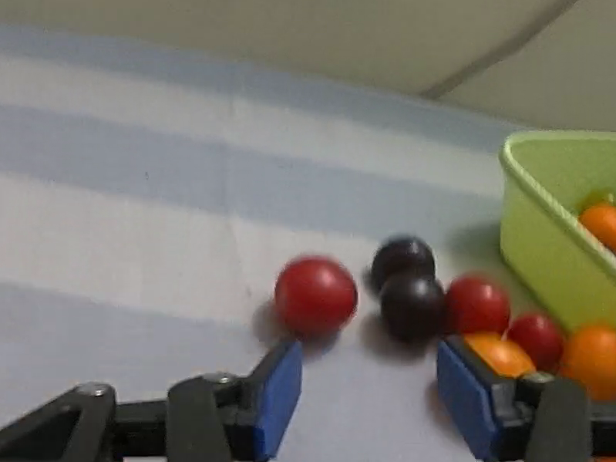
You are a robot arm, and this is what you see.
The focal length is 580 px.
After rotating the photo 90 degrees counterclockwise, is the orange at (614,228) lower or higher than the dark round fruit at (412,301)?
higher

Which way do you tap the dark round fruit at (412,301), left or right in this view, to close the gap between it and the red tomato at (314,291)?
left

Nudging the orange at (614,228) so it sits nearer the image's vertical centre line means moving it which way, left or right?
left

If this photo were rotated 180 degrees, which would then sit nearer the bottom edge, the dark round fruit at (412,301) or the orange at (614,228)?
the orange

